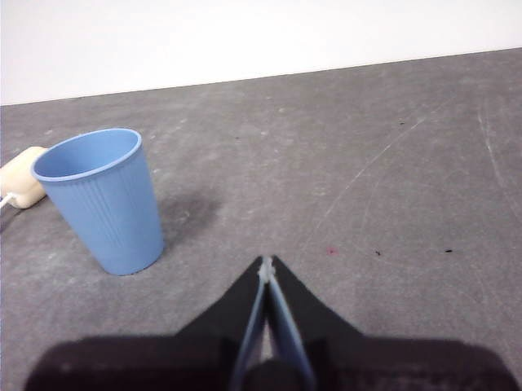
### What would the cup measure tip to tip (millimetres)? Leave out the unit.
121

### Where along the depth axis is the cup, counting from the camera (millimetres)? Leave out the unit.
249

